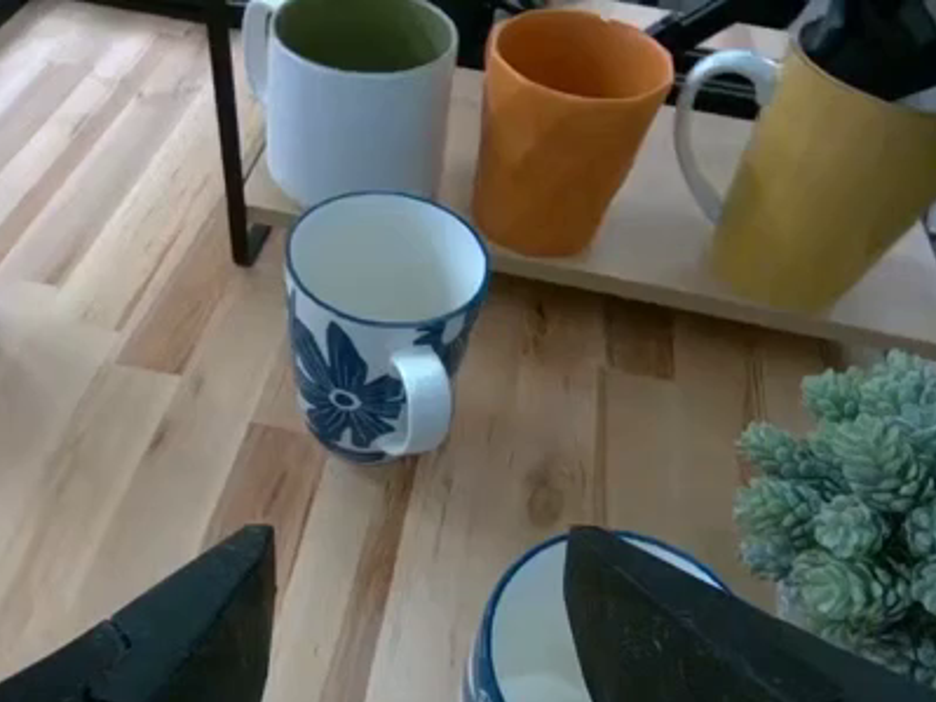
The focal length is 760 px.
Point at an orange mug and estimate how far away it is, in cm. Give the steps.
Position in the image: (557, 163)
Edges: (483, 94), (630, 168)
Span in pixels = sqrt((630 - 483)**2 + (168 - 94)**2) = 165 px
Real span ~ 8.2 cm
Distance = focal length * real span / span in pixels = 760 * 8.2 / 165 = 37.8 cm
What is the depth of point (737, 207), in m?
0.393
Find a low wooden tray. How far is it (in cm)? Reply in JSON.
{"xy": [641, 261], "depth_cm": 42.5}
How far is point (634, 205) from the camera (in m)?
0.457
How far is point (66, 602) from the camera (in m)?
0.328
